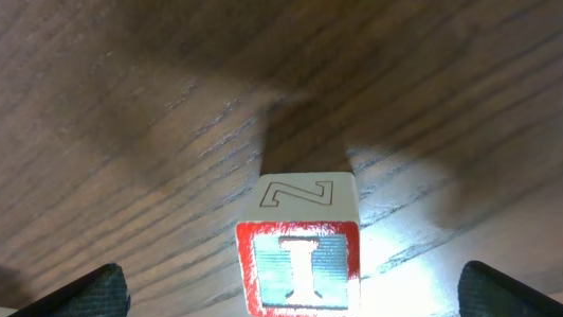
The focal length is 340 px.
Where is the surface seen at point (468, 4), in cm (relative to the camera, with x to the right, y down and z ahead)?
(4.7, -3.9, 8.6)

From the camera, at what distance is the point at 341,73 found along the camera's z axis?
9.6 cm

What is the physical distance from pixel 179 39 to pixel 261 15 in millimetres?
25

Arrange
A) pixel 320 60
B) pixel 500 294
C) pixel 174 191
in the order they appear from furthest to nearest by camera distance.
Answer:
pixel 174 191
pixel 320 60
pixel 500 294

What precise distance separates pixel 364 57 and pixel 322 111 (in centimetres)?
1.9

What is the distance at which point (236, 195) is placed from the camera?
0.113 m

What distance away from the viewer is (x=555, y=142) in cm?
9.3

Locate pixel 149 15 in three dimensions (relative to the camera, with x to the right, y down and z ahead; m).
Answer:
(-0.038, -0.041, 0.099)

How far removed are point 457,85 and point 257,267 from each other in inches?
2.83

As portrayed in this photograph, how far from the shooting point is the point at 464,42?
8.9cm

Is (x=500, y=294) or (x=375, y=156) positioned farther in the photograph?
(x=375, y=156)

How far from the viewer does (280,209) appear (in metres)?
0.086

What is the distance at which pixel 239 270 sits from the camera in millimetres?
124

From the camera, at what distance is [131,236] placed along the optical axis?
125 millimetres

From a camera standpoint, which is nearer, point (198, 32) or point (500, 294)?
point (500, 294)

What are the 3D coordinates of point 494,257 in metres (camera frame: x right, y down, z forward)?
(0.068, 0.031, 0.107)

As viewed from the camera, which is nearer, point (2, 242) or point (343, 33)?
point (343, 33)

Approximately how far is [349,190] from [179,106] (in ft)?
0.187

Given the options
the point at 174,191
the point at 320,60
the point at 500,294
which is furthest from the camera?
the point at 174,191

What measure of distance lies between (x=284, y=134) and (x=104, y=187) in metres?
0.067

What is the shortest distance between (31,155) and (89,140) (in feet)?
0.080

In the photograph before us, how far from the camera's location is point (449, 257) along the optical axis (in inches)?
4.30

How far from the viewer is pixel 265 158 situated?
10.8cm
